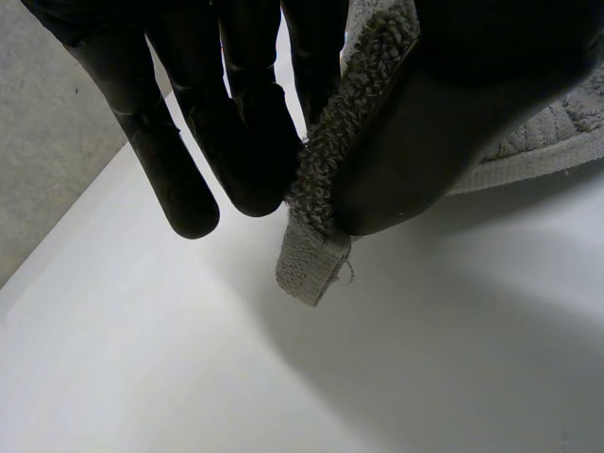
<question>depth from camera for the surface at (132, 243)
[cm]</question>
<answer>~32.5 centimeters</answer>
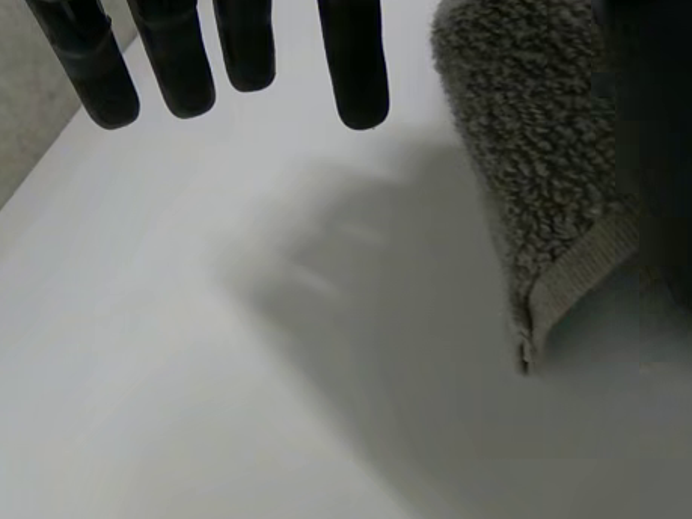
<question>depth from camera for the surface at (150, 492)
[cm]</question>
<answer>~20.6 centimeters</answer>
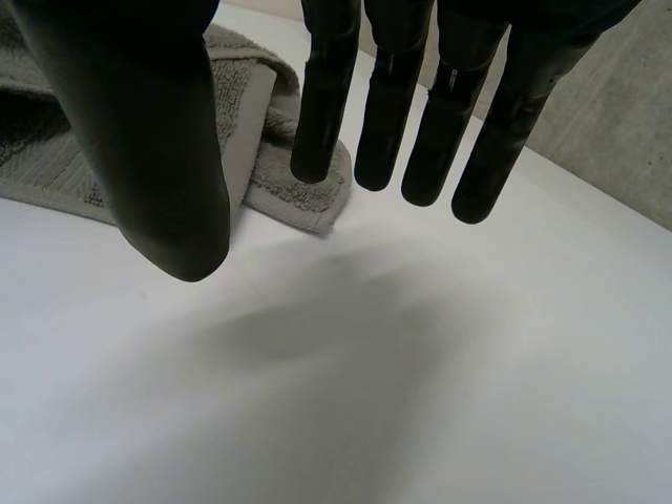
<question>depth from camera for the surface at (433, 411)
[cm]</question>
<answer>~23.7 centimeters</answer>
